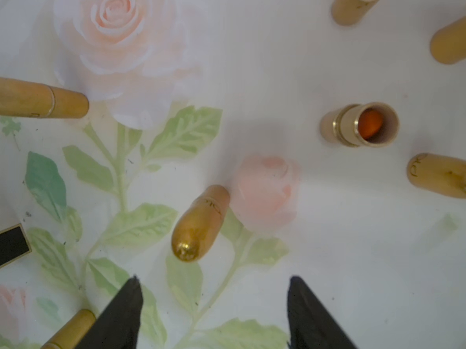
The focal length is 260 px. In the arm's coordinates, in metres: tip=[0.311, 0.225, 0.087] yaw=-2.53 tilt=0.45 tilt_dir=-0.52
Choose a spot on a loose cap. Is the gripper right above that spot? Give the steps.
Loose cap: pixel (449, 175)
Where the gripper would land: (239, 212)
Offset right in the picture ≈ 0.102 m
Offset up in the picture ≈ 0.034 m
Picture right, in the arm's axes = (cos(yaw), sin(yaw)) = (cos(-2.53), sin(-2.53)) = (-0.819, -0.574)
Picture up, in the arm's axes = (-sin(yaw), cos(yaw)) = (0.574, -0.819)
Move = offset right * picture right + offset up * picture up = 0.102 * (-0.819, -0.574) + 0.034 * (0.574, -0.819) = (-0.064, -0.086) m
Target = tip + move = (0.311, 0.225) + (-0.064, -0.086) = (0.247, 0.139) m
Distance to move = sqrt((-0.064)^2 + (-0.086)^2) = 0.107 m
Lined up (within 0.02 m)? 0.107 >= 0.02, so no
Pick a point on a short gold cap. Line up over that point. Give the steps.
Short gold cap: pixel (200, 221)
Where the gripper would land: (239, 212)
Offset right in the picture ≈ -0.011 m
Offset up in the picture ≈ 0.016 m (measured parallel to the ground, though from here the point appears below the landing spot)
Picture right, in the arm's axes = (cos(yaw), sin(yaw)) = (cos(-2.53), sin(-2.53)) = (-0.819, -0.574)
Picture up, in the arm's axes = (-sin(yaw), cos(yaw)) = (0.574, -0.819)
Move = offset right * picture right + offset up * picture up = -0.011 * (-0.819, -0.574) + 0.016 * (0.574, -0.819) = (0.018, -0.007) m
Target = tip + move = (0.311, 0.225) + (0.018, -0.007) = (0.329, 0.218) m
Distance to move = sqrt(0.018^2 + (-0.007)^2) = 0.019 m
Lined up to begin with (within 0.02 m)? 0.019 < 0.02, so yes
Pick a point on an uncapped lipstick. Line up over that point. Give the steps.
Uncapped lipstick: pixel (360, 126)
Where the gripper would land: (239, 212)
Offset right in the picture ≈ 0.054 m
Offset up in the picture ≈ 0.055 m
Picture right, in the arm's axes = (cos(yaw), sin(yaw)) = (cos(-2.53), sin(-2.53)) = (-0.819, -0.574)
Picture up, in the arm's axes = (-sin(yaw), cos(yaw)) = (0.574, -0.819)
Move = offset right * picture right + offset up * picture up = 0.054 * (-0.819, -0.574) + 0.055 * (0.574, -0.819) = (-0.013, -0.076) m
Target = tip + move = (0.311, 0.225) + (-0.013, -0.076) = (0.298, 0.149) m
Distance to move = sqrt((-0.013)^2 + (-0.076)^2) = 0.077 m
Lined up to begin with (within 0.02 m)? 0.077 >= 0.02, so no
